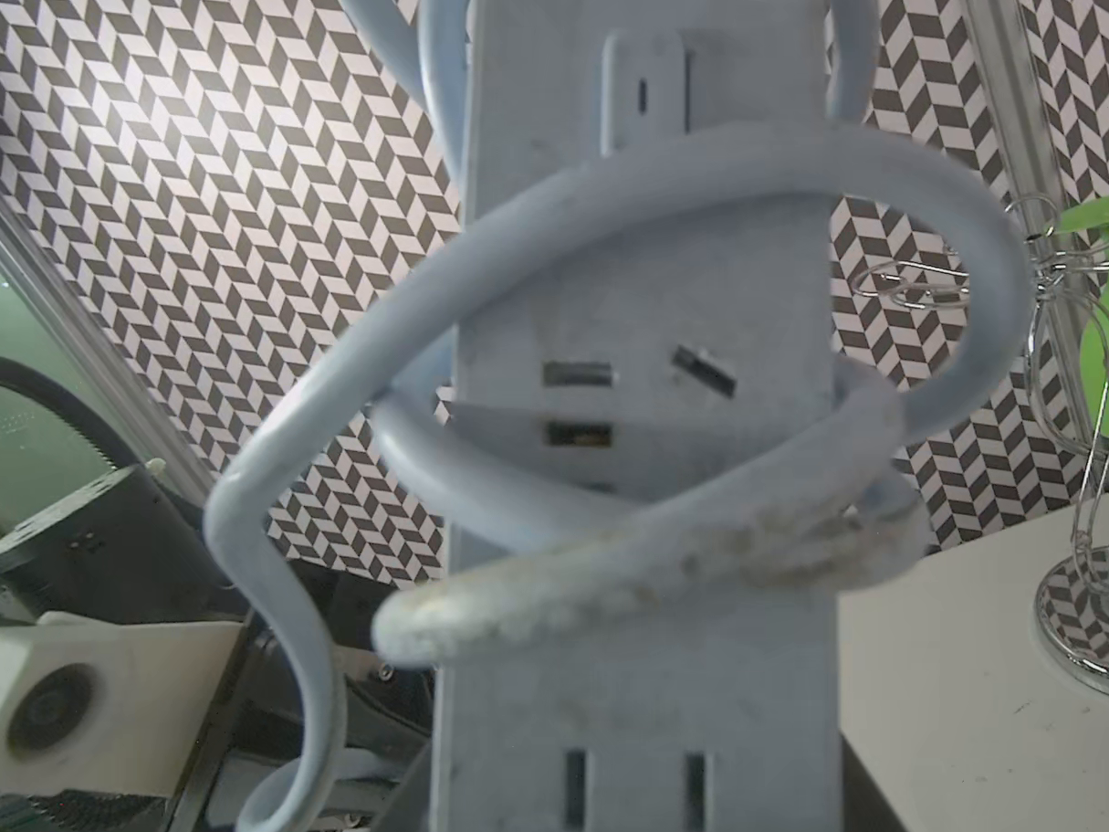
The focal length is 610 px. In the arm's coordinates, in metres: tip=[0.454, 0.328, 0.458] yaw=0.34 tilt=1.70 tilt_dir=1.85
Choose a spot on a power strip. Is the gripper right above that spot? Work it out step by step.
Power strip: pixel (643, 295)
Spot straight below the gripper: (617, 713)
Error right in the picture ≈ 0.029 m
Error up in the picture ≈ -0.001 m
Picture right, in the arm's axes = (cos(yaw), sin(yaw)) = (cos(0.34), sin(0.34)) = (0.943, 0.333)
Picture up, in the arm's axes = (-sin(yaw), cos(yaw)) = (-0.333, 0.943)
Move = error right × picture right + error up × picture up = 0.029 × (0.943, 0.333) + (-0.001) × (-0.333, 0.943) = (0.028, 0.009) m
Target = tip + move = (0.454, 0.328) + (0.028, 0.009) = (0.482, 0.337) m
Length of the move = √(0.028² + 0.009²) = 0.029 m
Lined up (within 0.02 m)? 0.029 ≥ 0.02, so no
